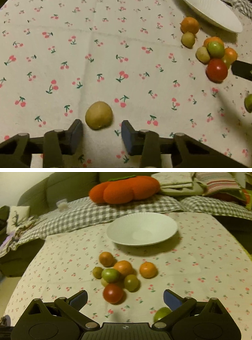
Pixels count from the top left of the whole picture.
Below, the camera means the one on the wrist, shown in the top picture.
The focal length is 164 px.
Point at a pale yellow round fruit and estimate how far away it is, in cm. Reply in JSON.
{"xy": [99, 115], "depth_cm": 15.6}
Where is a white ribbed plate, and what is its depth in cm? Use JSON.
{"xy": [207, 3], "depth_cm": 35.6}
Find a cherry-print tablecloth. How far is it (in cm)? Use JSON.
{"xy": [60, 36], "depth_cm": 22.7}
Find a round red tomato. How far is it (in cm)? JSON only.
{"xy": [216, 69], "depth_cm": 20.9}
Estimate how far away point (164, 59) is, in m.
0.231
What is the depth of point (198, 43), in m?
0.267
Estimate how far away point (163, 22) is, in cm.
28.1
